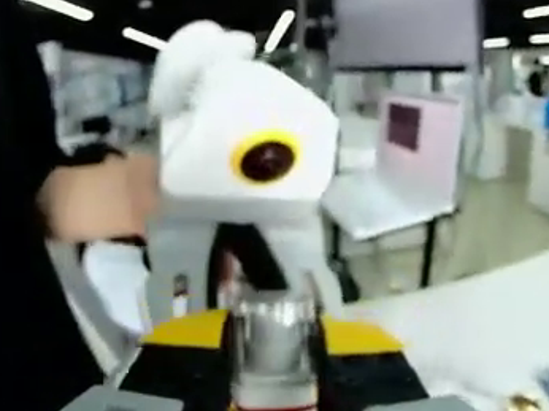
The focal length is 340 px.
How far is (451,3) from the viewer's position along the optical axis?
0.468 m

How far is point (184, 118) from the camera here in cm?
12.5

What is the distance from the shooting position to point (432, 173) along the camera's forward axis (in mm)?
735

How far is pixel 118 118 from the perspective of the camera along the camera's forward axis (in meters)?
5.058

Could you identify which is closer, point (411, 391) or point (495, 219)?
point (411, 391)

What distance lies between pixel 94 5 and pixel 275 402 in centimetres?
509.1

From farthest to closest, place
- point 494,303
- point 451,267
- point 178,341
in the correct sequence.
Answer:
point 451,267 → point 494,303 → point 178,341

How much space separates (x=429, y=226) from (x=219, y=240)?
0.866m

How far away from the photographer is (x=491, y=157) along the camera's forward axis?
304.6cm

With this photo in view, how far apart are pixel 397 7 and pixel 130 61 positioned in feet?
17.895

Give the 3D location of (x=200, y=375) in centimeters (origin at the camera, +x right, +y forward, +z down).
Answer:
(-1.8, 7.5, 4.3)

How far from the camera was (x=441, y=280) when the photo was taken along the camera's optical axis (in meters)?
1.826

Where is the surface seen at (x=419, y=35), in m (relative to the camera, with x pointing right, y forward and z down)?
(0.302, 0.583, -0.341)

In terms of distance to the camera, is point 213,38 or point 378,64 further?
point 378,64

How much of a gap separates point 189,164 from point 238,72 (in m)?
0.040

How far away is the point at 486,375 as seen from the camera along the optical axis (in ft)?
1.304

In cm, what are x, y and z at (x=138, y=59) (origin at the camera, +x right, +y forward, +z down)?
(-233.2, 501.0, -242.5)

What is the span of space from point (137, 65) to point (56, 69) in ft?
4.695

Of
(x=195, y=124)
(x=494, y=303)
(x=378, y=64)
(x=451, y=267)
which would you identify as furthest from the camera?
(x=451, y=267)

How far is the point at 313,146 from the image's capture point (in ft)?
0.418

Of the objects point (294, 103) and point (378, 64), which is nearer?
point (294, 103)

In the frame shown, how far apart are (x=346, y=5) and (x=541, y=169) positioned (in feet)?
7.984

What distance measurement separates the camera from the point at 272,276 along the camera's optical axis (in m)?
0.159
